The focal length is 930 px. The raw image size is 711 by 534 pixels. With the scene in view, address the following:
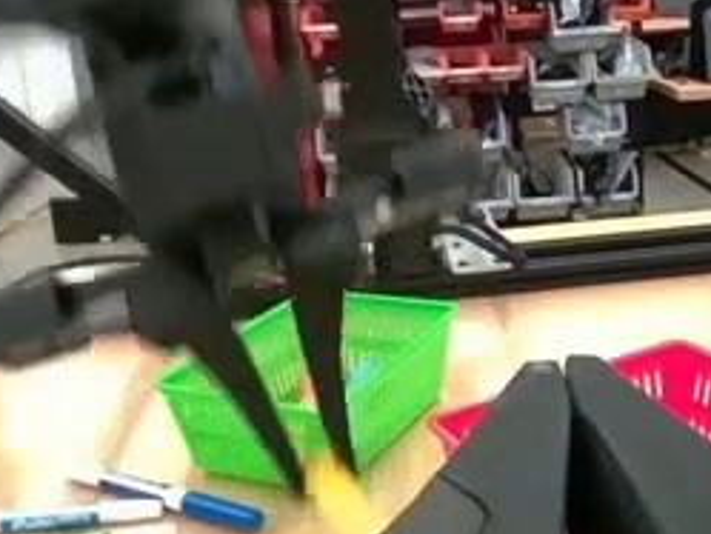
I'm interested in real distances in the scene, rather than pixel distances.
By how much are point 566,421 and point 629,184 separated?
222.8cm

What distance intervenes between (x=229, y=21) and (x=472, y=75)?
183.8 cm

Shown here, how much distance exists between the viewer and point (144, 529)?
0.47 metres

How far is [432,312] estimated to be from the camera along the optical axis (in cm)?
56.9

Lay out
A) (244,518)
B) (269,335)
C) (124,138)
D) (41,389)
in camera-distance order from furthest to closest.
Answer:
(41,389), (269,335), (244,518), (124,138)

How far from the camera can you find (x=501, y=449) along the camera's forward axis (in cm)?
7.7

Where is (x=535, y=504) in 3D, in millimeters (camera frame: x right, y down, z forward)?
(13, 18, 68)

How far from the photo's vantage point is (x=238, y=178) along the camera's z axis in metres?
0.28

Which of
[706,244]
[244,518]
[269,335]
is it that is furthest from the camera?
[706,244]

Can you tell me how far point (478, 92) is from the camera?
2140mm

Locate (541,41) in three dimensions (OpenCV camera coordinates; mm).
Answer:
(434, -524, 2086)

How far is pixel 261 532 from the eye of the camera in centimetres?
45.1

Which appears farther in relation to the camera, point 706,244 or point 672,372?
point 706,244

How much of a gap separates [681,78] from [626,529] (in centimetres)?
227.6

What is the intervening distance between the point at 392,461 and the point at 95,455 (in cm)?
17.2

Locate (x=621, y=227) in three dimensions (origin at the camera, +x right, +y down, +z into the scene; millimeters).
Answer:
(236, -36, 793)

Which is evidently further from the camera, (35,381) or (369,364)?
(35,381)

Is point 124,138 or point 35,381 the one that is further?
point 35,381

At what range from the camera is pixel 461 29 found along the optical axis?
2098 mm

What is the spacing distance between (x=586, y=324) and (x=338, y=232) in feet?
1.21

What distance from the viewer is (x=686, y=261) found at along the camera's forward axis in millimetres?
712

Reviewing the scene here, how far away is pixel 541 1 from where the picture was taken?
207.8 centimetres

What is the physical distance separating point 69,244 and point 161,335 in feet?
11.20
